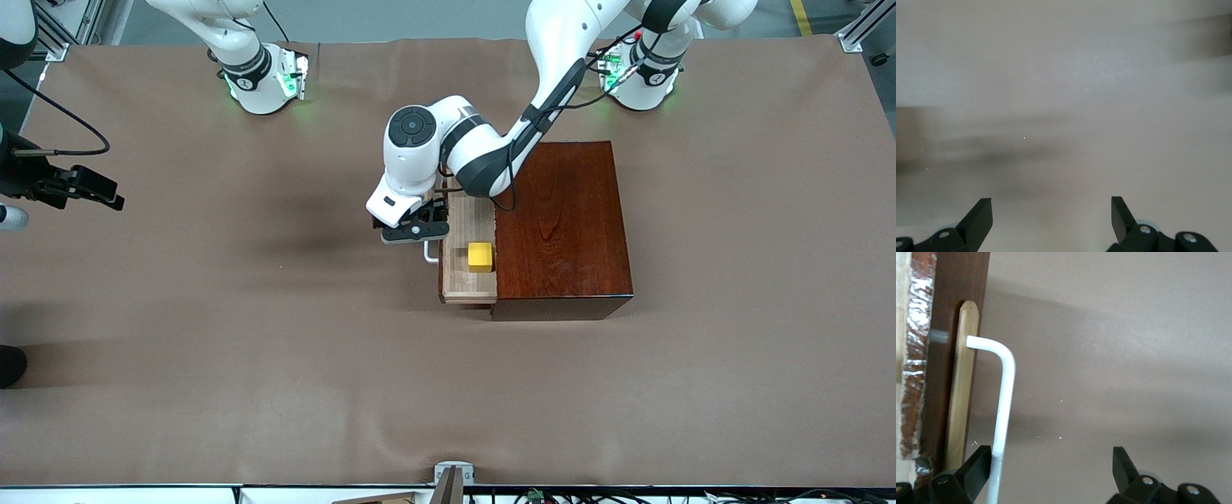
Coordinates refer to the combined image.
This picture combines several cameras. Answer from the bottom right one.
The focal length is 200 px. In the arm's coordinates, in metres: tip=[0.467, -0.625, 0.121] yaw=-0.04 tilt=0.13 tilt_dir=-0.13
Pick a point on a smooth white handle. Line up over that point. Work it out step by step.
Smooth white handle: at (1003, 405)
Spot straight below the gripper: (1047, 414)
Gap right in the image ≈ -0.031 m
Gap up in the image ≈ 0.051 m
Image right, in the arm's axes = (cos(yaw), sin(yaw)) = (cos(-0.04), sin(-0.04)) = (0.999, -0.040)
Image up, in the arm's axes = (-sin(yaw), cos(yaw)) = (0.040, 0.999)
Move = gap right × image right + gap up × image up = -0.031 × (0.999, -0.040) + 0.051 × (0.040, 0.999) = (-0.029, 0.052) m
Goal = tip + move = (0.467, -0.625) + (-0.029, 0.052) = (0.438, -0.573) m
Length of the move = √((-0.029)² + 0.052²) = 0.060 m
Lined up before moving (within 0.02 m)? 0.060 ≥ 0.02, so no
